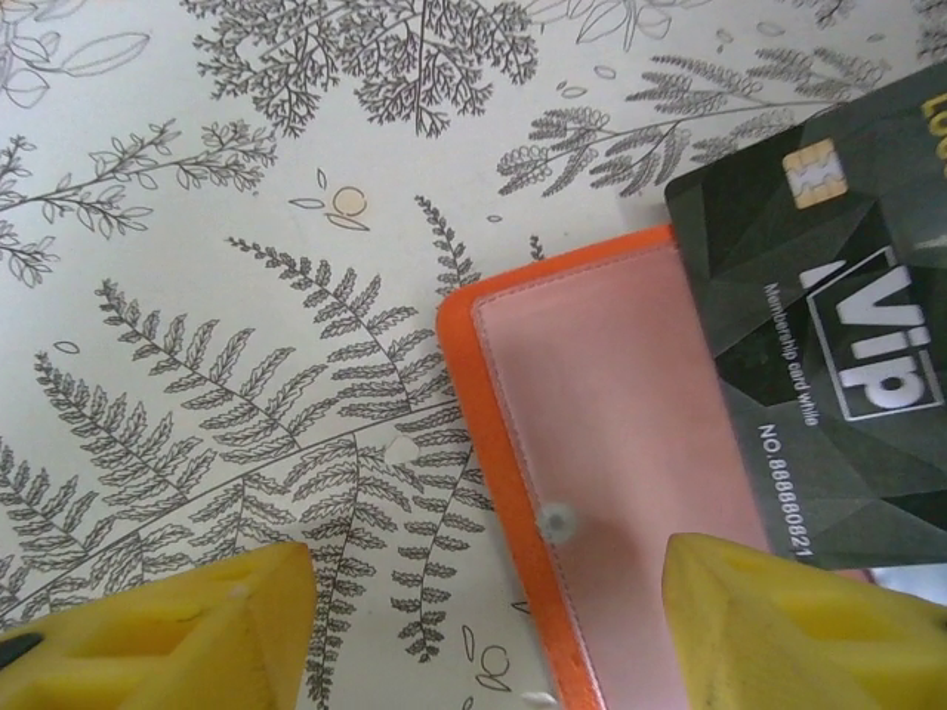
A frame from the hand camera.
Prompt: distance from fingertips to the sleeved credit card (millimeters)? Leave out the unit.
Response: 83

